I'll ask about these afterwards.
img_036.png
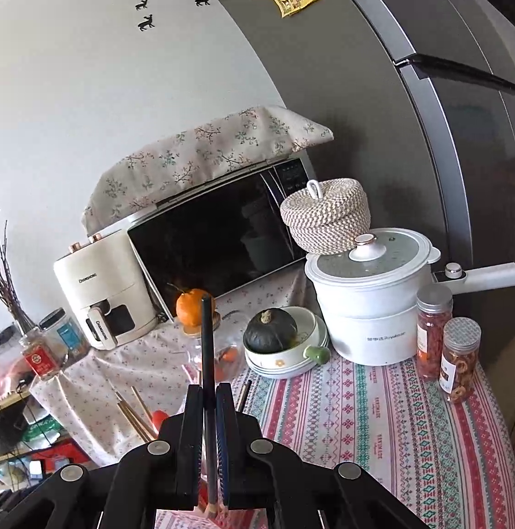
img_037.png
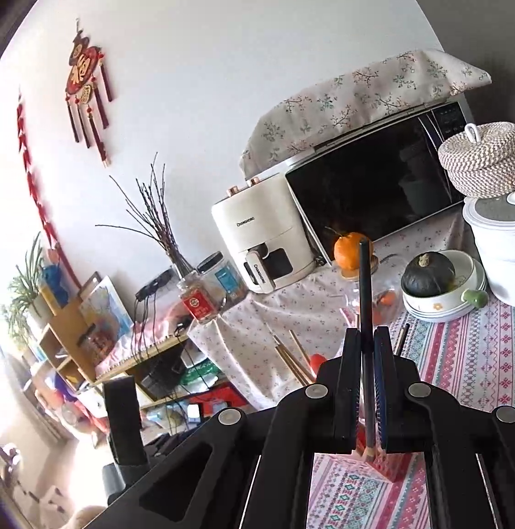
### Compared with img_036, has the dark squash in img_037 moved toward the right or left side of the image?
right

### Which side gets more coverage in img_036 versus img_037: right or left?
right

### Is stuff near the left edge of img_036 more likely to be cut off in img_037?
no

